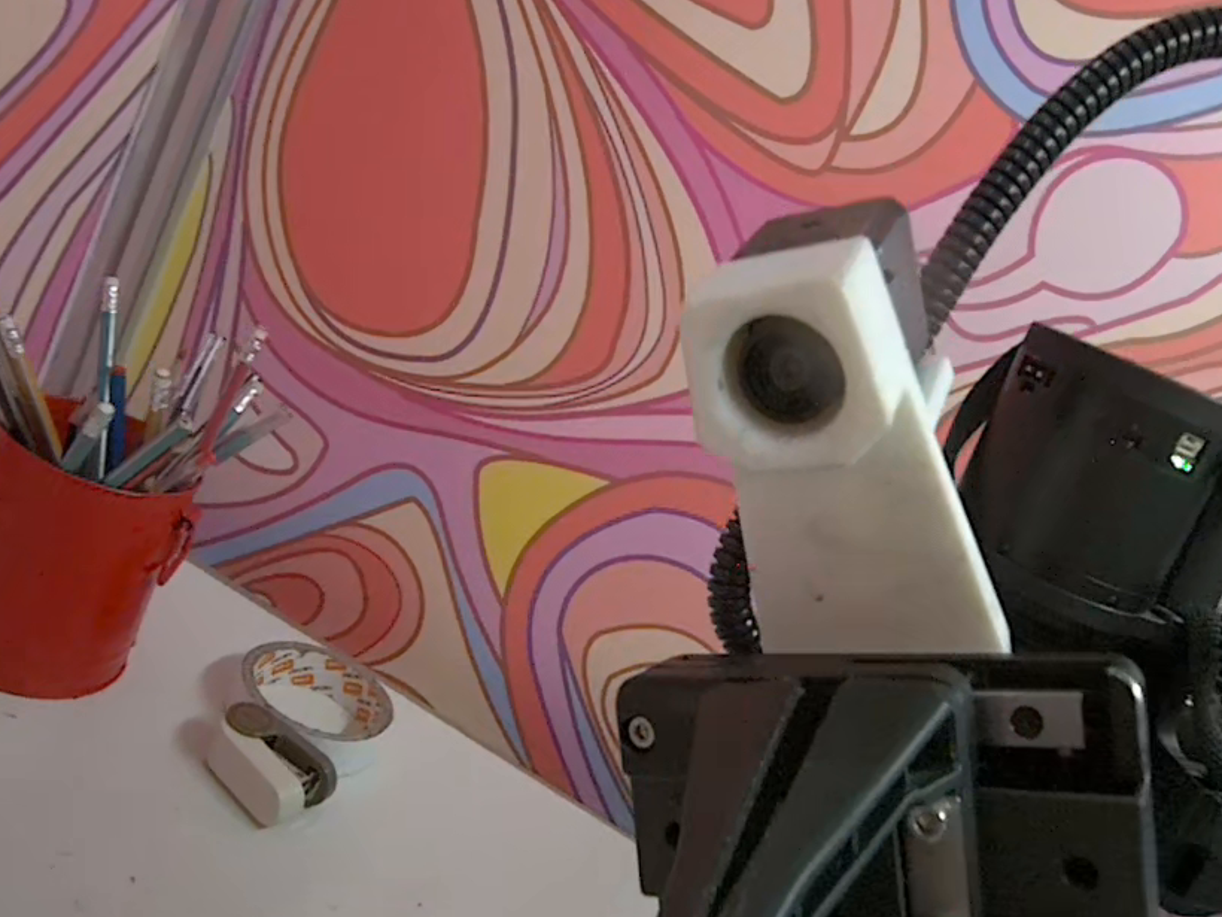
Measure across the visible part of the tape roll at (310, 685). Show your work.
Actual size ≈ 8.8 cm
Edges: (263, 644), (376, 740)
Apparent size = √((376 − 263)² + (740 − 644)²) = 148 px
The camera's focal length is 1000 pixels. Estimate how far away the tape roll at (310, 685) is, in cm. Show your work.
Depth = focal length × actual size / apparent size = 1000 × 8.8 / 148 = 59.5 cm
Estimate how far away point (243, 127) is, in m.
0.711
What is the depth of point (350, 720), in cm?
61.2
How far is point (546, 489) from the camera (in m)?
0.726
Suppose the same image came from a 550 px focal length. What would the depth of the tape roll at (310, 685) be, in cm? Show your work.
Depth = focal length × actual size / apparent size = 550 × 8.8 / 148 = 32.7 cm
